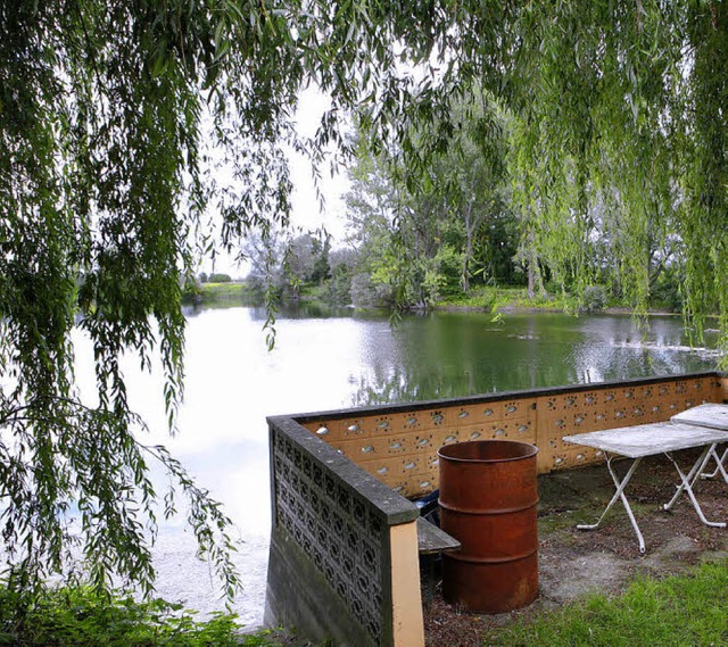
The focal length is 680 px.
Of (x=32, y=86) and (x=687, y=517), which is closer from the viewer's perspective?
(x=32, y=86)

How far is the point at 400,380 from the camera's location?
54.0 feet

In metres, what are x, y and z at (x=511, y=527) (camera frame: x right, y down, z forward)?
(0.76, 1.05, 3.50)

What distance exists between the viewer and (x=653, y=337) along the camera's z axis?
71.3 feet

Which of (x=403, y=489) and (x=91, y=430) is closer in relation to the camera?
(x=91, y=430)

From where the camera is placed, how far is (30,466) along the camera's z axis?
263 cm

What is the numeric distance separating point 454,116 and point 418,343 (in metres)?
18.5

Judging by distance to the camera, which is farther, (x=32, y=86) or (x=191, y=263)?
(x=191, y=263)

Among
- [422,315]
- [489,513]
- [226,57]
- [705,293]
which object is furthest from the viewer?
[422,315]

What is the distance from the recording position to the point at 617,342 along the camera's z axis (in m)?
20.8

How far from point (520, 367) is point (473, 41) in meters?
15.2

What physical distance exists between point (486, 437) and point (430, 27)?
11.6 ft

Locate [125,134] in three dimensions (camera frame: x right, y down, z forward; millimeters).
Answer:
(-967, -766, 2750)

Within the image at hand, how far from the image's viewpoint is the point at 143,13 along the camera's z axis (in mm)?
2236

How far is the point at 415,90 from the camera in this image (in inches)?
126

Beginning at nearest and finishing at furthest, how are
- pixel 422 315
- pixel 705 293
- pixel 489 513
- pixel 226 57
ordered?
pixel 226 57, pixel 489 513, pixel 705 293, pixel 422 315

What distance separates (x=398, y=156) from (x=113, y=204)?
50.8 inches

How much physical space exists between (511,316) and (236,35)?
30301 mm

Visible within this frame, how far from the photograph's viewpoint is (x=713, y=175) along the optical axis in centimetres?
399

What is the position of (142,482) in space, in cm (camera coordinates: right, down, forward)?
(-94, 68, 289)

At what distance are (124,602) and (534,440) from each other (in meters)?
3.49

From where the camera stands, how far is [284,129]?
3.79 m

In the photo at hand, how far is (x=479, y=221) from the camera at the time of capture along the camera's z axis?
12.6 ft
